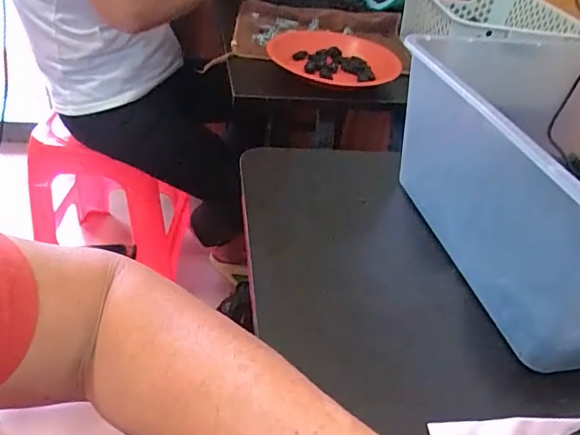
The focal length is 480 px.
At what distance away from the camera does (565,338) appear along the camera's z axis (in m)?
0.311

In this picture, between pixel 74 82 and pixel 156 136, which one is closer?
pixel 74 82

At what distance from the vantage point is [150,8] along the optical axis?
81.0 centimetres

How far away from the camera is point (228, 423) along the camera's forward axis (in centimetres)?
23.2

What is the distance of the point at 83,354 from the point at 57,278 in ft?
0.155

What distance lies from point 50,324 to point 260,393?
4.72 inches

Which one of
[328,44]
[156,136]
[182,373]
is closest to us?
[182,373]

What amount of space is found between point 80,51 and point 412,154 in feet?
2.128

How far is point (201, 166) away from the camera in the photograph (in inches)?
39.17

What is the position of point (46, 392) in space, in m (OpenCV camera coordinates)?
(-0.139, 0.100, 0.271)

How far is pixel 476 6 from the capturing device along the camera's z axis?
910mm

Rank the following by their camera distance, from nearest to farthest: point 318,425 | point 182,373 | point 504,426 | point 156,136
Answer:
point 318,425
point 182,373
point 504,426
point 156,136

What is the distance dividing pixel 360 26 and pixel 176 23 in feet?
1.149

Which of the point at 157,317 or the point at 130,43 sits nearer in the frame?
the point at 157,317

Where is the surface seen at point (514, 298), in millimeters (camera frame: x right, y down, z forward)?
(163, 59, 353)

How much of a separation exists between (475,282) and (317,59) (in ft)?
1.562

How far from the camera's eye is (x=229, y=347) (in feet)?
0.847

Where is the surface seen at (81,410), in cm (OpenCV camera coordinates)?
(-43.8, 40.5, 99.8)

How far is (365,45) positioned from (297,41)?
10.8 cm

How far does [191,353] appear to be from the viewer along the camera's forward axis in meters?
0.255

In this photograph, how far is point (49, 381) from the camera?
0.878ft

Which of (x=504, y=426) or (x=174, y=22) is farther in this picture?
(x=174, y=22)

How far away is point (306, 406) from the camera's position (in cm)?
23.2
